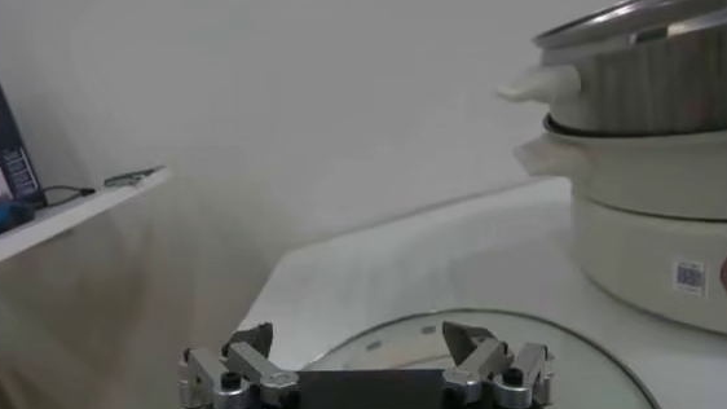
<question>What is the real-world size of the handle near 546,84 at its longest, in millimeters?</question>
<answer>Approximately 61 mm.</answer>
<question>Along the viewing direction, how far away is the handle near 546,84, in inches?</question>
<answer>Estimated at 11.7 in.</answer>
